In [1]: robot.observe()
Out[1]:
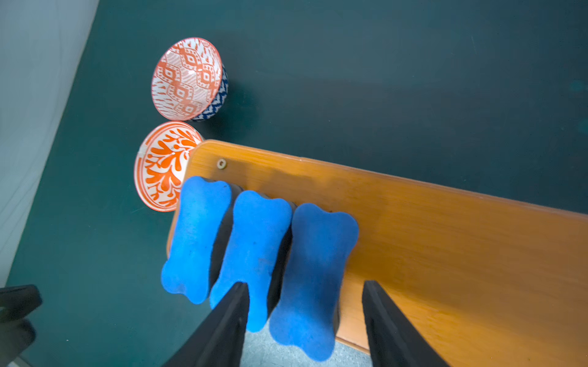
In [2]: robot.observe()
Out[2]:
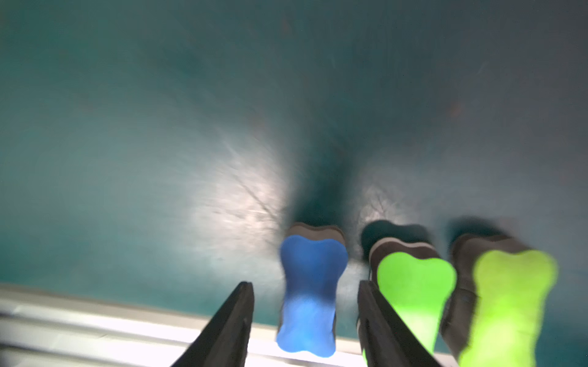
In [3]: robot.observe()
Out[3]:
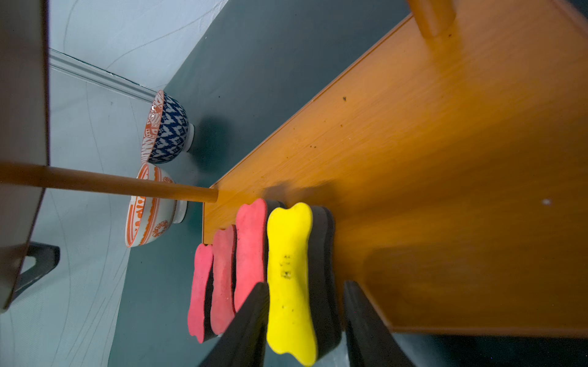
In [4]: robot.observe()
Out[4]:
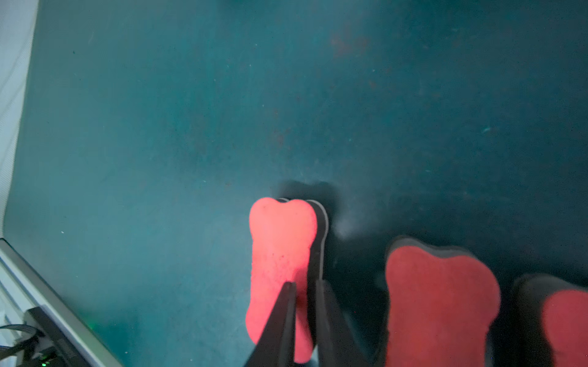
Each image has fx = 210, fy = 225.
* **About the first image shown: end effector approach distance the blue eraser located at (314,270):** 1.2 cm
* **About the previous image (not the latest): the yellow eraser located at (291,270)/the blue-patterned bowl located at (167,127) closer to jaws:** the yellow eraser
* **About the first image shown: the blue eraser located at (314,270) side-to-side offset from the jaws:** right: 0.4 cm
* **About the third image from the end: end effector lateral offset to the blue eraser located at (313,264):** right: 0.4 cm
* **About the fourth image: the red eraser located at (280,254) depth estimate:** 9.8 cm
